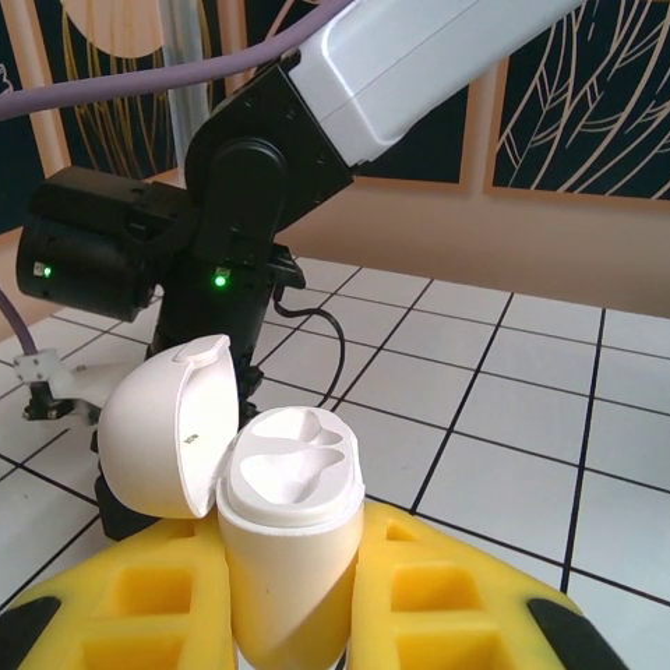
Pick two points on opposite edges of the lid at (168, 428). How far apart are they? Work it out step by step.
Actual size ≈ 2.7 cm
Endpoints: (168, 351), (168, 517)
Size in pixels = 517 - 351 = 166 px
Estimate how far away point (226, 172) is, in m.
0.228
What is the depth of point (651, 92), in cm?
57.9
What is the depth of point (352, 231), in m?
0.820
